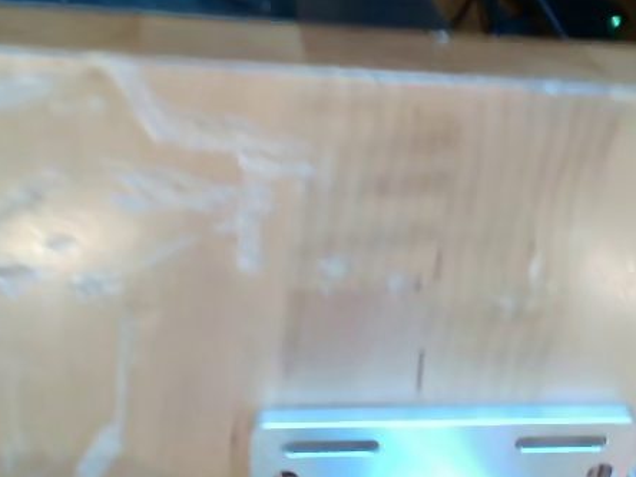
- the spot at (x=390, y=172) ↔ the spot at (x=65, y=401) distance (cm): 12.8
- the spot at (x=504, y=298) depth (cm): 27.5
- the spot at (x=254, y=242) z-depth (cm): 26.1
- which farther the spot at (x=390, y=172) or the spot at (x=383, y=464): spot at (x=383, y=464)
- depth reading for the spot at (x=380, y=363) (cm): 28.3
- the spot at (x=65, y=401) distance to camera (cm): 28.3
